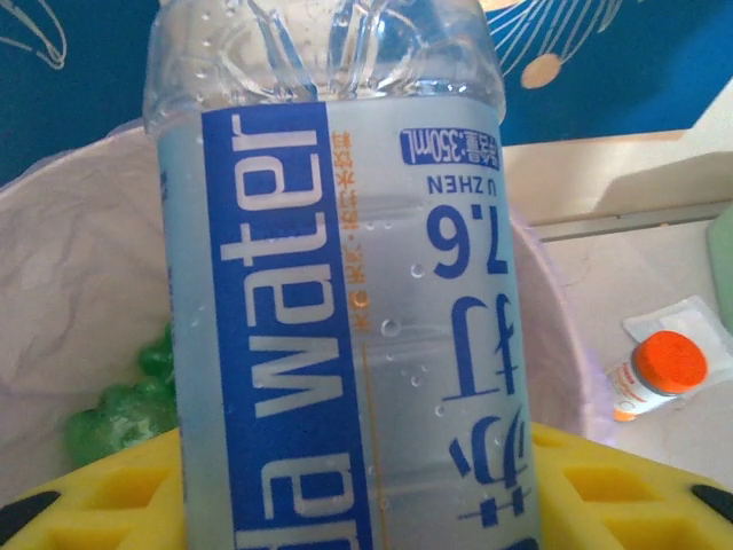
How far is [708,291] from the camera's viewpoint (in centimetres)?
54.7

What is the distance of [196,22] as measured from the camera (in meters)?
0.06

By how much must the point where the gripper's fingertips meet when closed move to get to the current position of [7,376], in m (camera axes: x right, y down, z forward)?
(-0.173, 0.014, 0.119)

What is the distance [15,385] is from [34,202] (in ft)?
0.29

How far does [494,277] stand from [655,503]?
37mm

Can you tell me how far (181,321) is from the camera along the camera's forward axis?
0.187 ft

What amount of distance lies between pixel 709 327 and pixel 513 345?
0.59m

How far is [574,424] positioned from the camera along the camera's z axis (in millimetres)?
157

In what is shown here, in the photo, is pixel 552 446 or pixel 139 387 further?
pixel 139 387

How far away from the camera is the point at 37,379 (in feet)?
0.76

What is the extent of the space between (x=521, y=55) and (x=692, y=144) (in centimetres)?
30.2

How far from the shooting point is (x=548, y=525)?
2.42 inches

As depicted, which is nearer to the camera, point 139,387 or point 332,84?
point 332,84

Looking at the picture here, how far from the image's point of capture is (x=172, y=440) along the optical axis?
0.08 metres

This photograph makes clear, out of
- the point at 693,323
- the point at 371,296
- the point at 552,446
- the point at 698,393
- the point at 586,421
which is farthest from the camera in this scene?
the point at 693,323

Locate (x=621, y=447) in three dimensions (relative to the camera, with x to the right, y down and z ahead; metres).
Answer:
(0.252, 0.172, 0.442)

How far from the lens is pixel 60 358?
0.25m

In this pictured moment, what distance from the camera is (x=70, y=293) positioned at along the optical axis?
242 mm

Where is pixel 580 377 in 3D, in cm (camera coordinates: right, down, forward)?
(7.7, 3.7, 16.2)

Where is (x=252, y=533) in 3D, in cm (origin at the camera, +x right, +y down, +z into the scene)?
(-1.3, 2.9, 5.1)

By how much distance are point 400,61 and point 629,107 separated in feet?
1.68

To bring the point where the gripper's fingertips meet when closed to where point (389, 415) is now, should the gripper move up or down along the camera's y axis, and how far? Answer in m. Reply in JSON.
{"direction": "up", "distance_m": 0.018}

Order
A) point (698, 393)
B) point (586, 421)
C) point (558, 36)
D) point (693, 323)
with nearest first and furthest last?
1. point (586, 421)
2. point (558, 36)
3. point (698, 393)
4. point (693, 323)

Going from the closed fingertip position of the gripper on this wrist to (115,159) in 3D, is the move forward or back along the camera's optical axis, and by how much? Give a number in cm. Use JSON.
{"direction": "forward", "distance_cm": 12.9}

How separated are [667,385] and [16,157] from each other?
0.58 meters

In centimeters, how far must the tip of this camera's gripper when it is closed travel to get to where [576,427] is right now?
9.6

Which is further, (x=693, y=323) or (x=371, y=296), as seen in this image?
(x=693, y=323)
